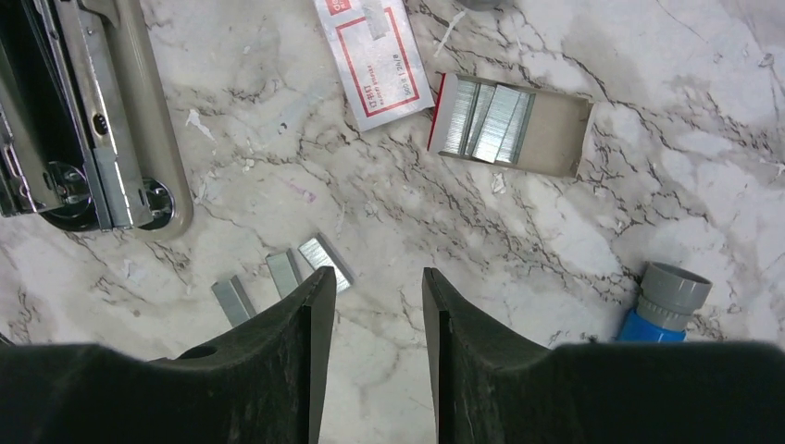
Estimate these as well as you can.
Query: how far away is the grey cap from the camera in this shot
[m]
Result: 0.203
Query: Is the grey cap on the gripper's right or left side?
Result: right
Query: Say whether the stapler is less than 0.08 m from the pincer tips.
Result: no
